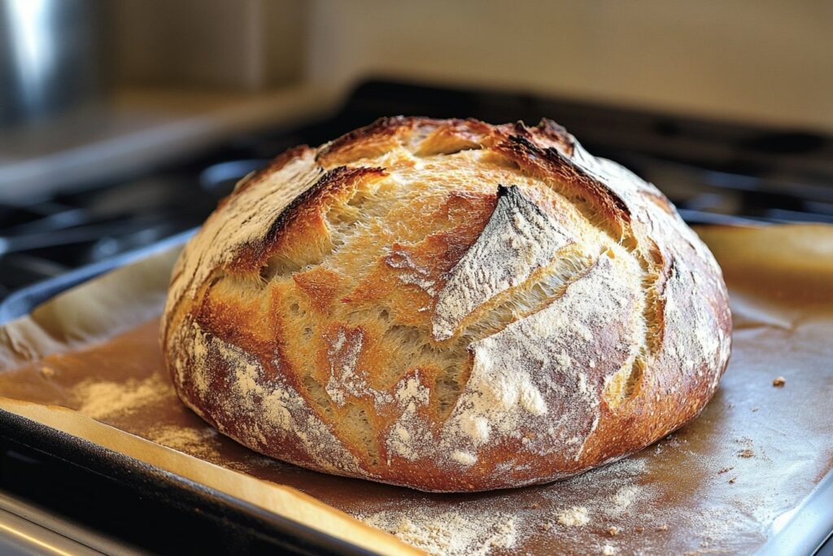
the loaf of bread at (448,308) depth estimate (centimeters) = 61.2
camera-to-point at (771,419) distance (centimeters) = 66.5
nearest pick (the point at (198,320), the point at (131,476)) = point at (131,476)
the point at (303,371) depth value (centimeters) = 62.4
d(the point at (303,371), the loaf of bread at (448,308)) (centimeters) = 6.7
